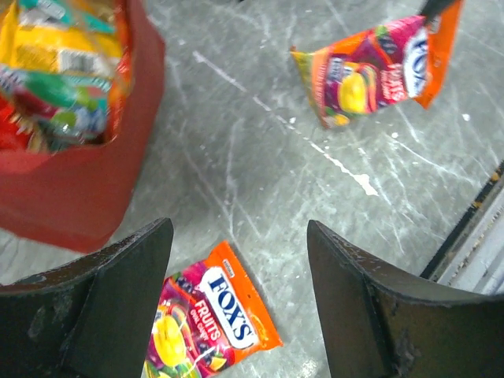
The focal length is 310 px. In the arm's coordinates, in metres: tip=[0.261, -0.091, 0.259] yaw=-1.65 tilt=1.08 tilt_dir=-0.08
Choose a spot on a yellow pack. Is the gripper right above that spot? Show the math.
Yellow pack: pixel (41, 47)
Going straight down, the gripper lands at: (254, 246)
Error right in the picture ≈ -0.195 m
Error up in the picture ≈ 0.173 m
Picture right, in the arm's axes = (cos(yaw), sin(yaw)) = (cos(-1.65), sin(-1.65)) = (-0.079, -0.997)
Picture up, in the arm's axes = (-sin(yaw), cos(yaw)) = (0.997, -0.079)
Move = error right * picture right + error up * picture up = -0.195 * (-0.079, -0.997) + 0.173 * (0.997, -0.079) = (0.188, 0.181) m
Target = tip + move = (0.261, -0.091) + (0.188, 0.181) = (0.449, 0.090) m
Distance to move = sqrt(0.188^2 + 0.181^2) = 0.261 m
Lined up (within 0.02 m)? 0.261 >= 0.02, so no
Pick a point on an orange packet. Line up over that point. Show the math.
Orange packet: pixel (213, 322)
Going straight down, the gripper lands at: (254, 246)
Error right in the picture ≈ -0.046 m
Error up in the picture ≈ -0.086 m
Picture right, in the arm's axes = (cos(yaw), sin(yaw)) = (cos(-1.65), sin(-1.65)) = (-0.079, -0.997)
Picture up, in the arm's axes = (-sin(yaw), cos(yaw)) = (0.997, -0.079)
Move = error right * picture right + error up * picture up = -0.046 * (-0.079, -0.997) + (-0.086) * (0.997, -0.079) = (-0.082, 0.053) m
Target = tip + move = (0.261, -0.091) + (-0.082, 0.053) = (0.179, -0.038) m
Distance to move = sqrt((-0.082)^2 + 0.053^2) = 0.098 m
Lined up before the move (within 0.02 m)? 0.098 >= 0.02, so no
